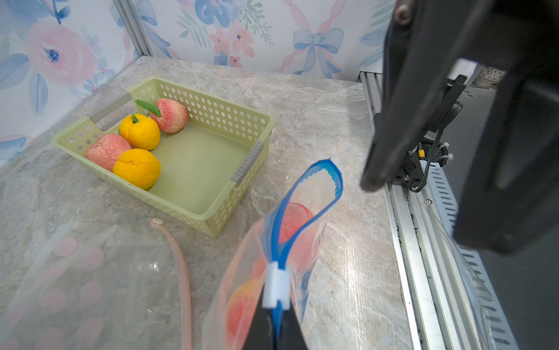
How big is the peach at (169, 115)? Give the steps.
Real size ≈ 6.3 cm
Edge pixels: (162, 130), (177, 101)
Apparent size = √((177 − 162)² + (130 − 101)²) = 33 px
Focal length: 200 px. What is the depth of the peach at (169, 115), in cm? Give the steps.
Depth = focal length × real size / apparent size = 200 × 6.3 / 33 = 38.2 cm
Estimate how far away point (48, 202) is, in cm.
32.7
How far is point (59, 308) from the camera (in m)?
0.24
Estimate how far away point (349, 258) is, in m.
0.29
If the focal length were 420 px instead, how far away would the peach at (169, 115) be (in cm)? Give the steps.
Depth = focal length × real size / apparent size = 420 × 6.3 / 33 = 80.2 cm
